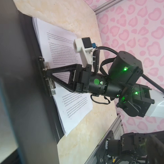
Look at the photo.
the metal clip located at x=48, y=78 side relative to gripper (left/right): Left
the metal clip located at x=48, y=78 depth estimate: 28 centimetres
